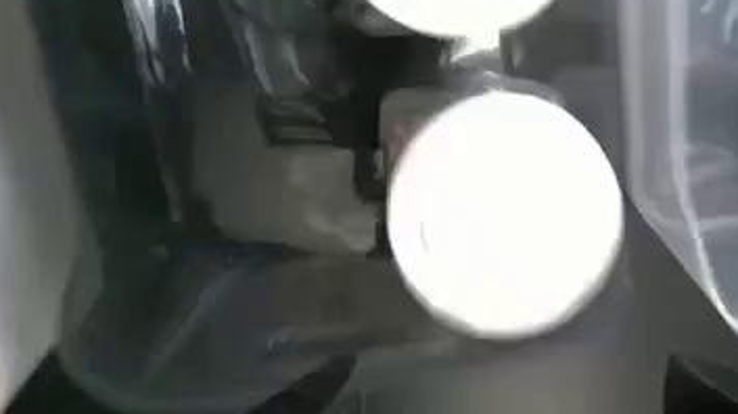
[request] The spot at pixel (107, 392) — depth? (Unit: centimeters) Tell me briefly.
[reply] Depth: 17.2 cm.
[request] How far do you reckon the spot at pixel (421, 166) is from the spot at pixel (452, 256)? (Unit: centimeters) Tell me briefly.
[reply] ~1.8 cm
[request] the spot at pixel (421, 166) further from lens than the spot at pixel (72, 149)
[reply] No
